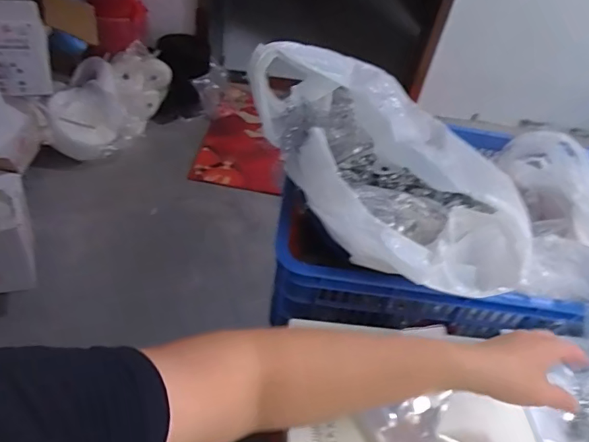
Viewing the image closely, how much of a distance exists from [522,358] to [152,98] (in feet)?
6.097

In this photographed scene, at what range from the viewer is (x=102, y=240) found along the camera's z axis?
5.443 feet

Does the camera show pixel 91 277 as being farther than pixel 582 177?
Yes

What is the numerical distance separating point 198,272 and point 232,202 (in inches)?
11.32

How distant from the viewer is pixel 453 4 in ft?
7.055

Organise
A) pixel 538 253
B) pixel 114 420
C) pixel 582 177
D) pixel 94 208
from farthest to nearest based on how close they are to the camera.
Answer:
pixel 94 208 > pixel 582 177 > pixel 538 253 > pixel 114 420

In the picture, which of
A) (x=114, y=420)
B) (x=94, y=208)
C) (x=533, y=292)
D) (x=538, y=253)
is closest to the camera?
(x=114, y=420)

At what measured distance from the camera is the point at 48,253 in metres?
1.633

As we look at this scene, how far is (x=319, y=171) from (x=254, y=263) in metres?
1.182

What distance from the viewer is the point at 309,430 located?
0.486 m

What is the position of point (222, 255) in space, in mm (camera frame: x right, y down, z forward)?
(-265, 124, 1728)

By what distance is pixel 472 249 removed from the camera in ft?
1.897

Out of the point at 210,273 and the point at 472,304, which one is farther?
the point at 210,273

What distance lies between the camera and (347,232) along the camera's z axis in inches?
20.78

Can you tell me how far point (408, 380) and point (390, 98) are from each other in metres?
0.397

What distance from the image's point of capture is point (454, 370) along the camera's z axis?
1.327 feet

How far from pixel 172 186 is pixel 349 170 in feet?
4.536

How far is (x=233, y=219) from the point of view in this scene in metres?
1.707

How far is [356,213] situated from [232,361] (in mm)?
215

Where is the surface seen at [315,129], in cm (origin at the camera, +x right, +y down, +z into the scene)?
(2.8, -12.4, 63.9)

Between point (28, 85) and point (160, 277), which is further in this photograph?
point (160, 277)

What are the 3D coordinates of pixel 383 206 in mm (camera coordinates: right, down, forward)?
(107, -17, 566)

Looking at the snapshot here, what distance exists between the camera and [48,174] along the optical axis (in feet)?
5.882
